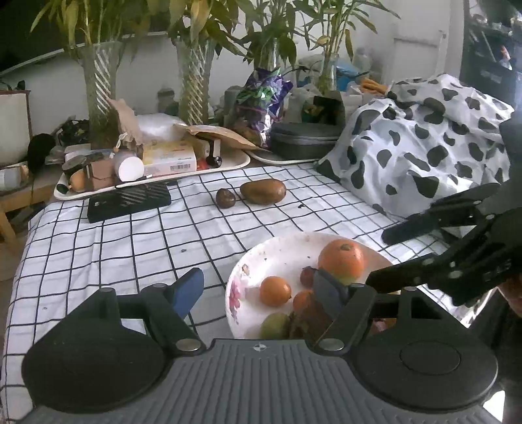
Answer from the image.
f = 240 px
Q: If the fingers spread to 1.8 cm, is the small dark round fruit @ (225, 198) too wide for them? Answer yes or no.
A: yes
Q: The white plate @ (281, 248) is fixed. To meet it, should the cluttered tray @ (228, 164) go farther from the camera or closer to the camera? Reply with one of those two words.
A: closer
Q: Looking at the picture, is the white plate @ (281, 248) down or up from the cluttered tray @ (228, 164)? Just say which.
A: down
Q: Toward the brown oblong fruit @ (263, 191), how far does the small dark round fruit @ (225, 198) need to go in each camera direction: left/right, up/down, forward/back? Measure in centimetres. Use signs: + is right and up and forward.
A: (5.9, 1.1, 1.0)
